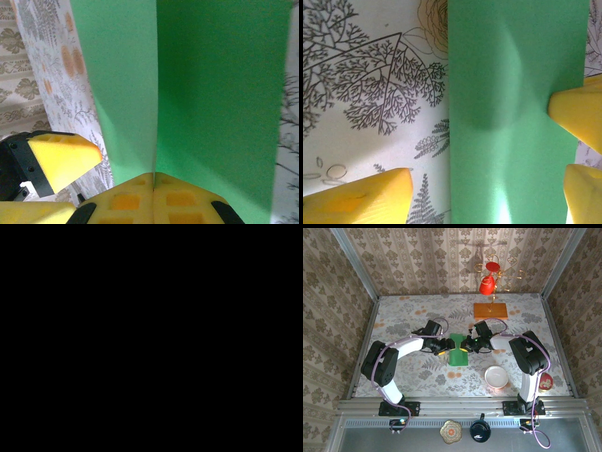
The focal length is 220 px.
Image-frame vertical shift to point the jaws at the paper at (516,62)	up
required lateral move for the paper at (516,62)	right
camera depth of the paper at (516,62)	11.0 cm
